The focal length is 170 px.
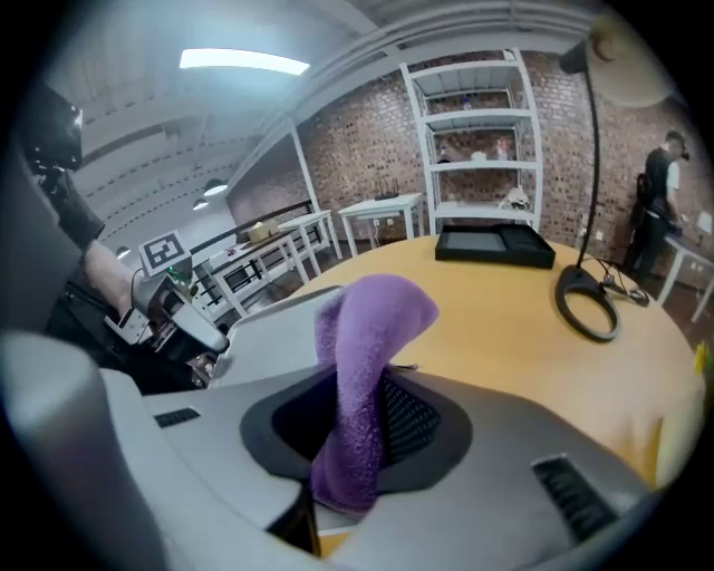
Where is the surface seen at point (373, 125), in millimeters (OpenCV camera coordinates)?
(222, -2122, 1806)

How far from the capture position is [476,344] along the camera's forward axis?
0.198 metres

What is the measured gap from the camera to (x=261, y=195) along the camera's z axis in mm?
4060

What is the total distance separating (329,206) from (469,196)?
92.42 inches

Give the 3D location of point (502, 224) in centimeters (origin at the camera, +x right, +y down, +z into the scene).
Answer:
(48.5, -18.6, 44.0)

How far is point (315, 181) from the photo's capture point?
2884 millimetres

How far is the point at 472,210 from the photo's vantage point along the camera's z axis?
1.309 m

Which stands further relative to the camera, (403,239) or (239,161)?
(239,161)

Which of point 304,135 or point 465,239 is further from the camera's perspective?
point 304,135

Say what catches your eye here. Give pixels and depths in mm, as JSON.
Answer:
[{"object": "tray", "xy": [268, 334], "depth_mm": 210}, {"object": "cloth", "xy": [363, 358], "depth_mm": 87}]

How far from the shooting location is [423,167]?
180.4 cm

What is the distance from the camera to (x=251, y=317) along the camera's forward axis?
0.234 meters

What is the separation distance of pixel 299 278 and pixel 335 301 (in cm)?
251.9

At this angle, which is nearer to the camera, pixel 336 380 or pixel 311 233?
pixel 336 380

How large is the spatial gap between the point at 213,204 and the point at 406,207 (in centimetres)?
609.7

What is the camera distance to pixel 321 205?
3.129m

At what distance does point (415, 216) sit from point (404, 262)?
2.101 metres

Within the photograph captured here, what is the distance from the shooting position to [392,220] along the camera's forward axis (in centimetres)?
244.5
